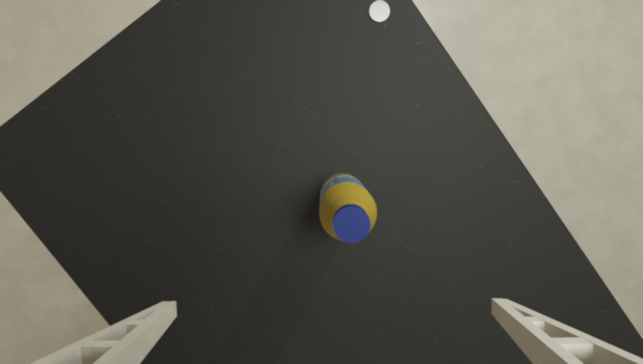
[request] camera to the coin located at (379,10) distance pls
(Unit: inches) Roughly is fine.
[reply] 19
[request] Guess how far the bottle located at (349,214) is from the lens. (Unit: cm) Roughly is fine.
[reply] 34
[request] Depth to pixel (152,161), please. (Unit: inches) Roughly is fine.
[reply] 20
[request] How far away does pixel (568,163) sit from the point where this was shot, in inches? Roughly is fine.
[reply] 45
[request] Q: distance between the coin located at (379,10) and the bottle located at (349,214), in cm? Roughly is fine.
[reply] 27
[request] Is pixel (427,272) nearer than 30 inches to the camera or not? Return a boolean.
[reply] true
